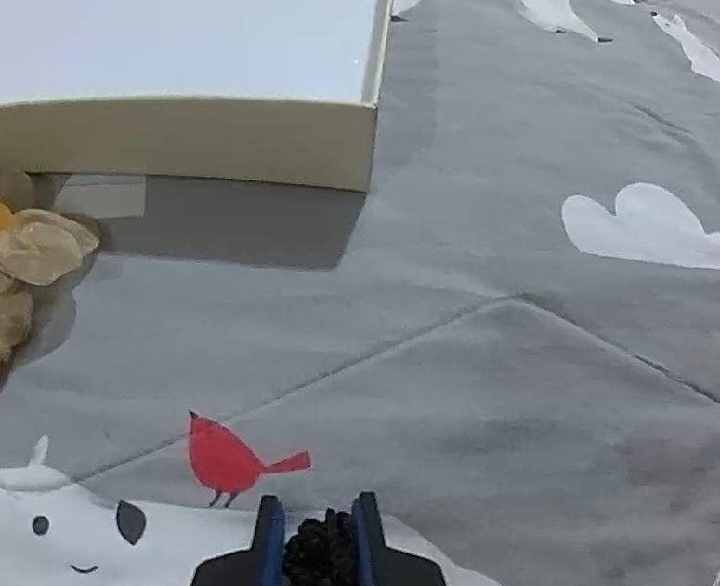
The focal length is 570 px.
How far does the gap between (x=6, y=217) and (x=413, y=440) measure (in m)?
0.131

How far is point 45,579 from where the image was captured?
0.360ft

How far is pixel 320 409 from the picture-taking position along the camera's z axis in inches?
5.47

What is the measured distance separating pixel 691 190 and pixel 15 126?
24.0 centimetres

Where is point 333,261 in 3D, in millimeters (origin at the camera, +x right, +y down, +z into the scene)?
(-7, -9, 163)

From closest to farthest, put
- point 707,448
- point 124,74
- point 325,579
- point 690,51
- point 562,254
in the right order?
1. point 325,579
2. point 707,448
3. point 562,254
4. point 124,74
5. point 690,51

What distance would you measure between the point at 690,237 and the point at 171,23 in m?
0.229

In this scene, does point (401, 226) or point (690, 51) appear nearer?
point (401, 226)

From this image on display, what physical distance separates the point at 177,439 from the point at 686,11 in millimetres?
349

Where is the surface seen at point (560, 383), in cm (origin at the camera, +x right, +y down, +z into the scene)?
(5.4, 2.3, 14.7)

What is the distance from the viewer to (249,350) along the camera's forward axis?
0.481 ft

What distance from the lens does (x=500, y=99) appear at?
208 mm

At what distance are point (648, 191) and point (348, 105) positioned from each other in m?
0.116

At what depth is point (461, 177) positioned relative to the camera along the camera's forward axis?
184 mm

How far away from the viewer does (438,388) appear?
0.144 metres

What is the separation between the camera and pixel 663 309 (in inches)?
6.39

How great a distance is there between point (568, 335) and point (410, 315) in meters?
0.046

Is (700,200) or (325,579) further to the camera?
(700,200)

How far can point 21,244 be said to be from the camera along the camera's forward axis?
139 millimetres

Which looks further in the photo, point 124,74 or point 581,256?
point 124,74

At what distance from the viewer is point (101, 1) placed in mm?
245

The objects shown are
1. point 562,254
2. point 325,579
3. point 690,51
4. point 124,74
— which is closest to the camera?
point 325,579

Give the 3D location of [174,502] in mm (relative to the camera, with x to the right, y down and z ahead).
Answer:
(-44, 49, 124)
